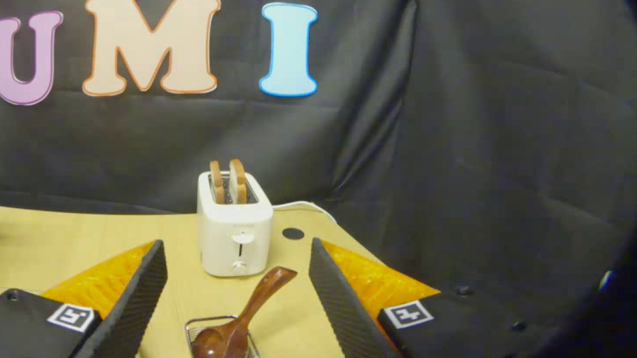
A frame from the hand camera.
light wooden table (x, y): x=66, y=240
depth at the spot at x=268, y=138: 0.80 metres
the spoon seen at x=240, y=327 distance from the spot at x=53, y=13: 0.92 metres
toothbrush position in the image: toothbrush not visible
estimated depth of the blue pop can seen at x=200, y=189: no blue pop can in view
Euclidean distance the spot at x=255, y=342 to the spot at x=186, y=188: 0.57 metres
